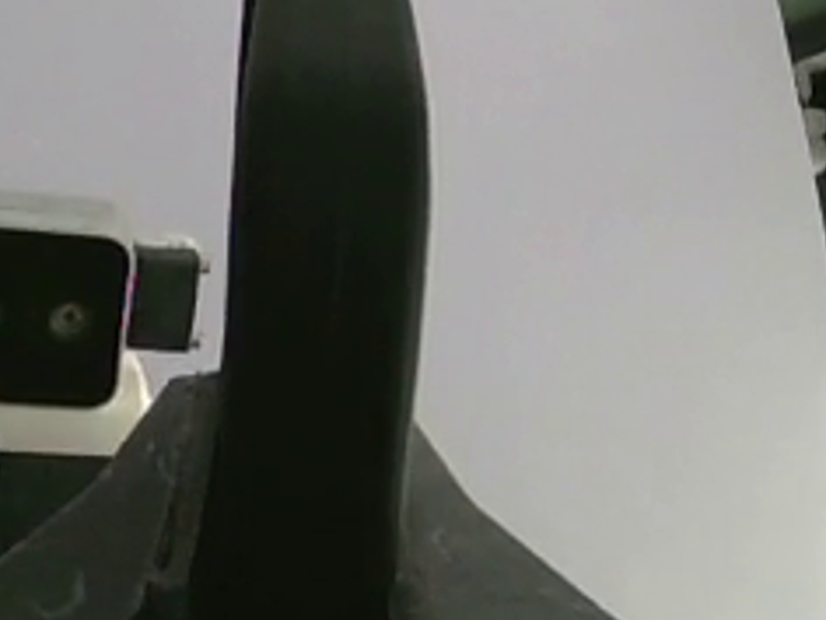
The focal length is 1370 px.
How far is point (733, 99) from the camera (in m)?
1.006
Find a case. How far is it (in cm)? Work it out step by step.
Pixel: (313, 257)
Opposite edges: (212, 470), (401, 485)
Size in pixels = sqrt((401 - 212)**2 + (485 - 470)**2) = 190 px
Real size ~ 1.2 cm
Distance from the camera = focal length * real size / size in pixels = 1370 * 1.2 / 190 = 8.7 cm
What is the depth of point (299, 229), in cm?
8.6
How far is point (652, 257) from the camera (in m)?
0.976
